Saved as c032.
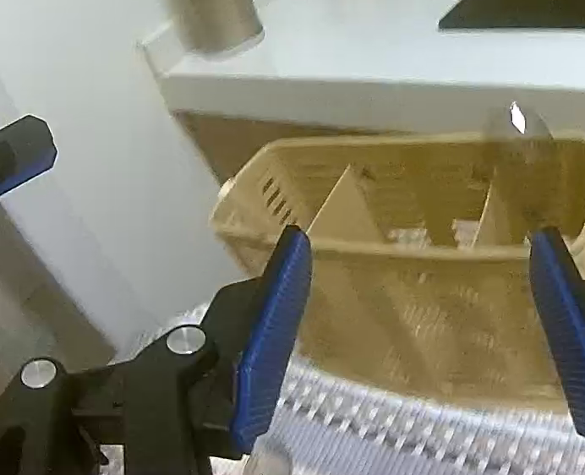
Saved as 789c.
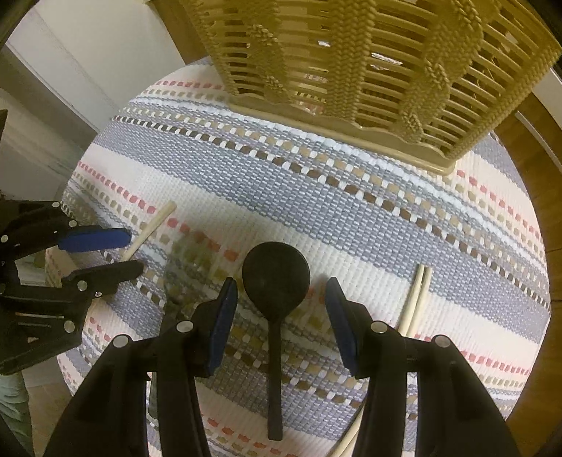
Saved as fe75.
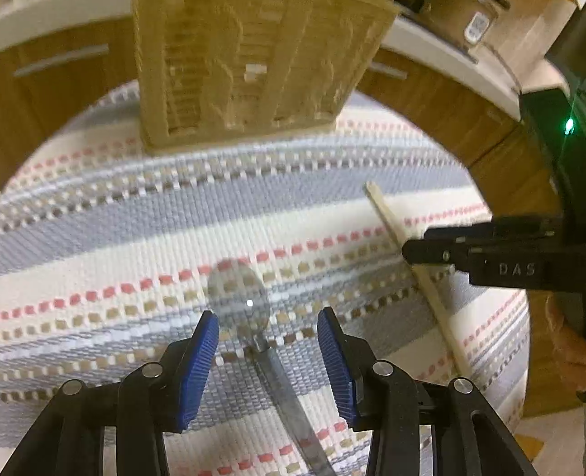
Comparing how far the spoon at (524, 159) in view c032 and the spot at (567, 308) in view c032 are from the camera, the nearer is the spot at (567, 308) in view c032.
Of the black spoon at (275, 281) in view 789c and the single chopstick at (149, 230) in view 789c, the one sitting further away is the single chopstick.
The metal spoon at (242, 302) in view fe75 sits 7in from the camera.
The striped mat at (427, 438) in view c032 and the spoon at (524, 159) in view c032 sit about 7in from each other.
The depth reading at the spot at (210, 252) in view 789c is 5in.
